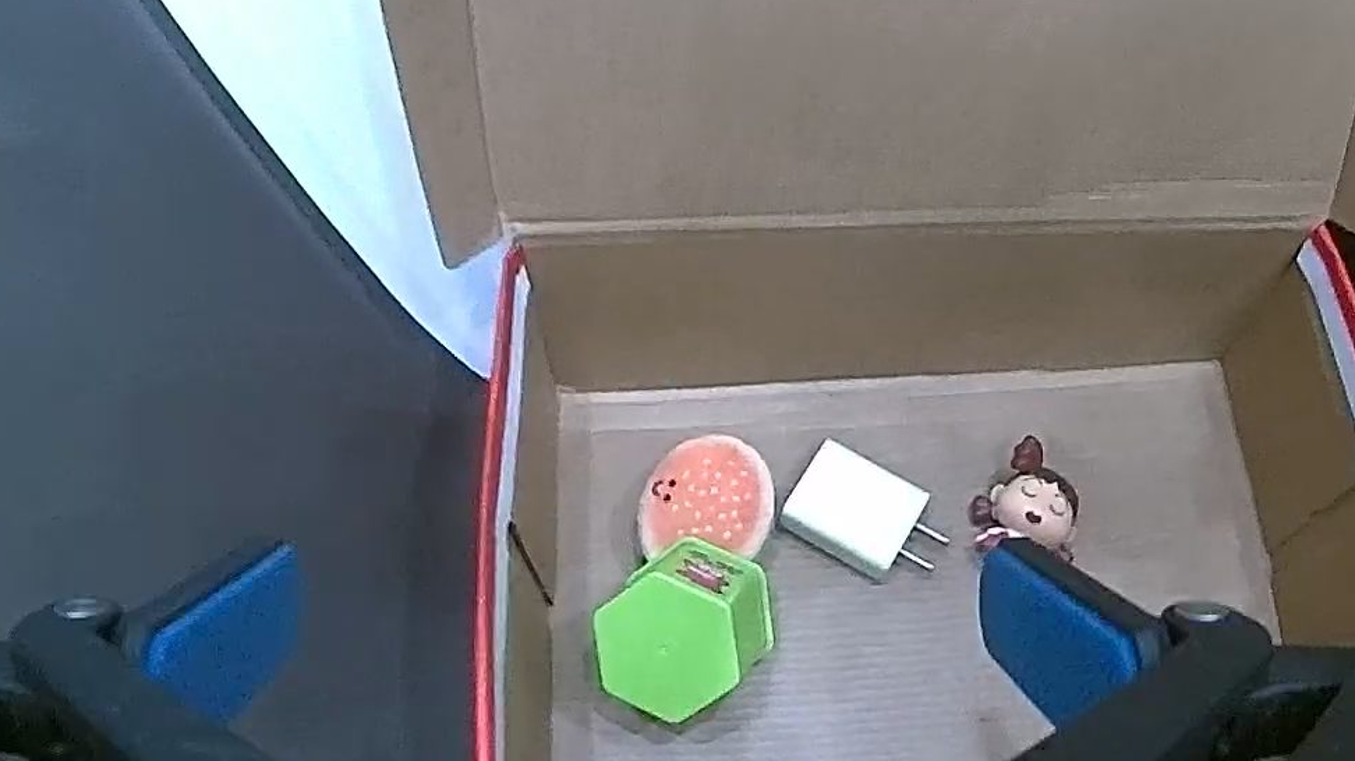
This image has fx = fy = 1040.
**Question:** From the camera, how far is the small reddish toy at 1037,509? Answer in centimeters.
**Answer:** 36.1

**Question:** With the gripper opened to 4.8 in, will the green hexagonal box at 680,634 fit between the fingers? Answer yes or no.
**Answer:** yes

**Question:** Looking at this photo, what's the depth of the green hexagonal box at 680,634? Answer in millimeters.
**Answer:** 324

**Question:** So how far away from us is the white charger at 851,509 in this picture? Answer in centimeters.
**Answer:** 36.5

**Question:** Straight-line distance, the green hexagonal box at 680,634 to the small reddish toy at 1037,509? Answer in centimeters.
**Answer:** 14.3

